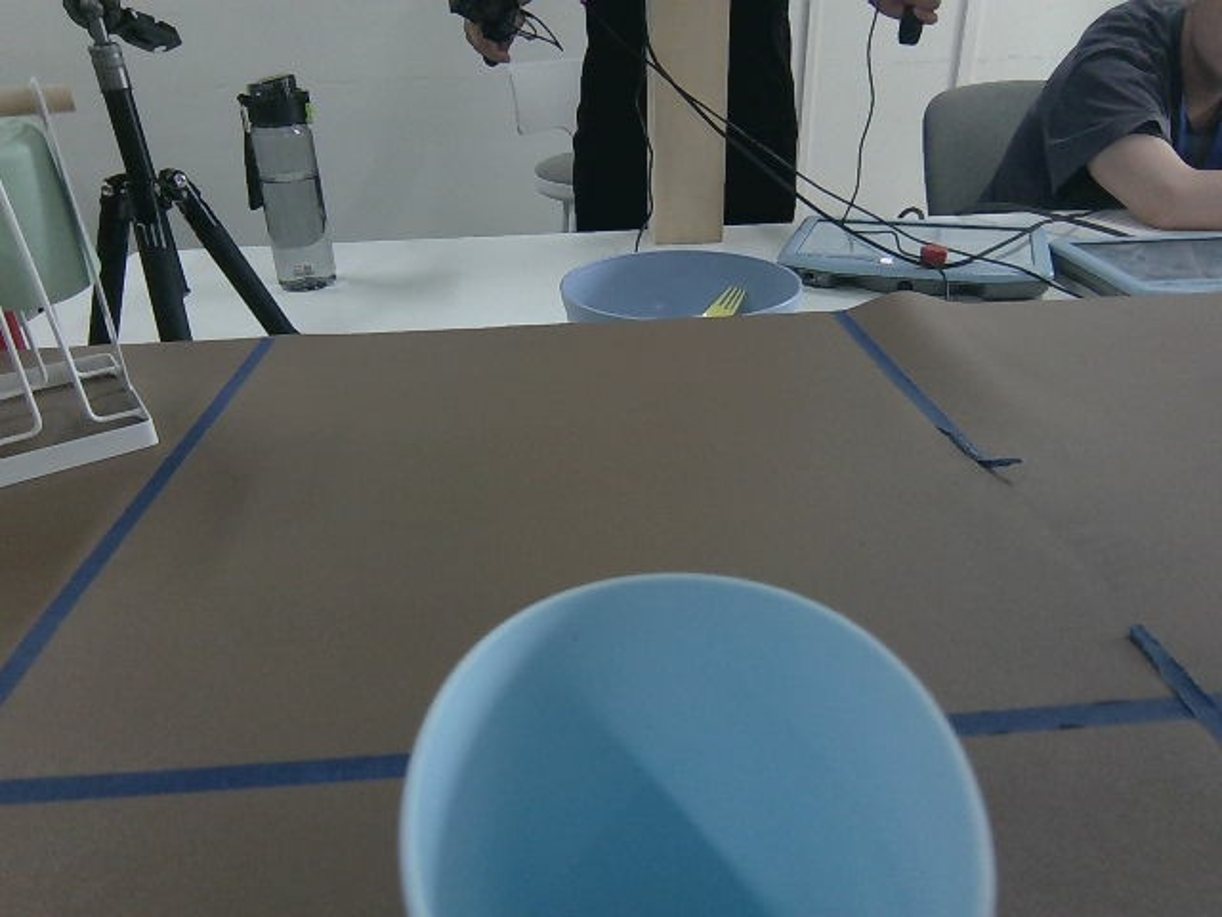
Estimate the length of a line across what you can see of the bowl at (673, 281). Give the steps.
Actual size ~ 19.4 cm
Opposite edges: (562, 290), (798, 277)
Size in the image = sqrt((798 - 562)**2 + (290 - 277)**2) = 236 px
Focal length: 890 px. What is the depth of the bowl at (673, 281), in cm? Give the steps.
Distance from the camera = focal length * actual size / size in the image = 890 * 19.4 / 236 = 73.2 cm
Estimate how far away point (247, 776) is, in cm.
27.3
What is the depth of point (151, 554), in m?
0.38
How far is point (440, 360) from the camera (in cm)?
57.0
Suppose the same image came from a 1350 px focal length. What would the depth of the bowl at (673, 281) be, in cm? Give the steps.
Distance from the camera = focal length * actual size / size in the image = 1350 * 19.4 / 236 = 111.0 cm
